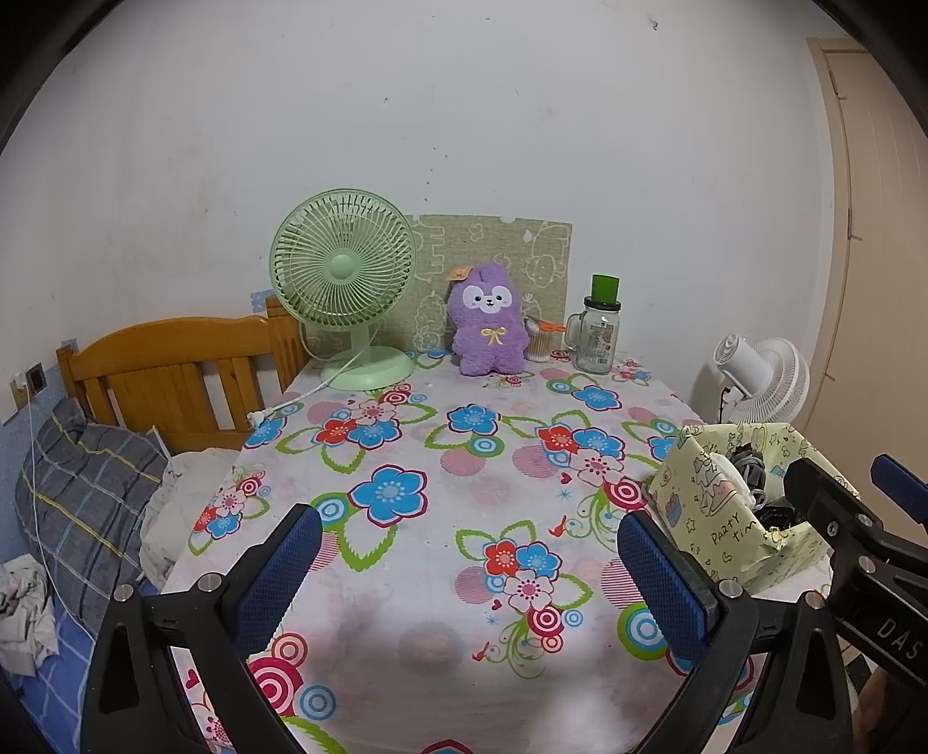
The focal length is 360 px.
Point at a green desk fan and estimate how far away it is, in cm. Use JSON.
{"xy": [341, 289], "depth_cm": 46.0}
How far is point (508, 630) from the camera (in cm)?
23.0
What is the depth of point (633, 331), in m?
0.781
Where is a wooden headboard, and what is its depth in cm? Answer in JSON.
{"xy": [168, 372], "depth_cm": 64.7}
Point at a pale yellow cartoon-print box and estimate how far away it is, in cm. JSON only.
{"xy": [725, 533], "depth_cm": 21.5}
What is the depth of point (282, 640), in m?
0.202
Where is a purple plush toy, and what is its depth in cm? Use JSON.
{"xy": [489, 322], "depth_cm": 61.7}
